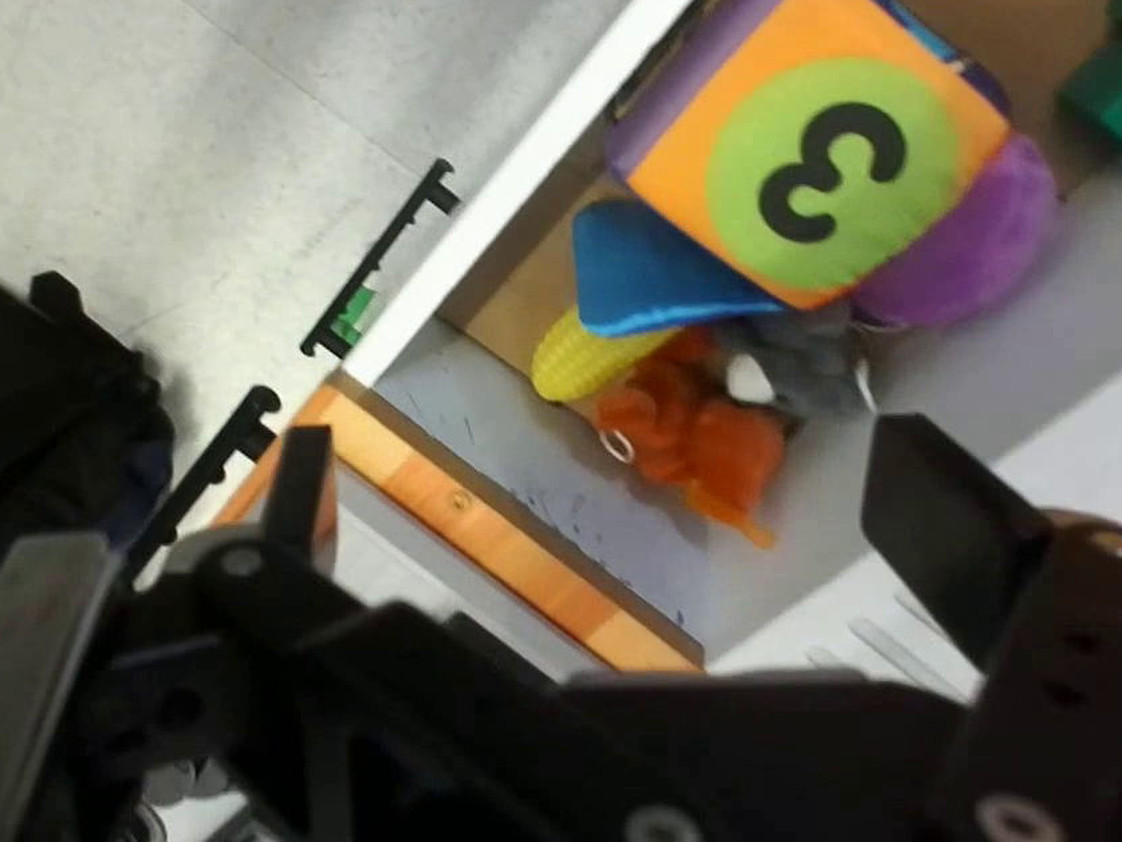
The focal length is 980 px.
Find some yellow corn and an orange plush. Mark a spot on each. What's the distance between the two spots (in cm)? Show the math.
Yellow corn: pixel (587, 358), depth ≈ 36.8 cm
Orange plush: pixel (708, 441), depth ≈ 35.4 cm
Gap in the image plane ≈ 5.1 cm
Depth gap = 36.8 − 35.4 = 1.4 cm
Total distance = √(gap in the image plane² + depth gap²) = √(5.1² + 1.4²) = 5.3 cm
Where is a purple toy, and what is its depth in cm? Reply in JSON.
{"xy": [983, 233], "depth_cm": 29.8}
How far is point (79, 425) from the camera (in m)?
1.03
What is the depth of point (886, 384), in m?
0.34
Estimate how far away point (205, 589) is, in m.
0.11
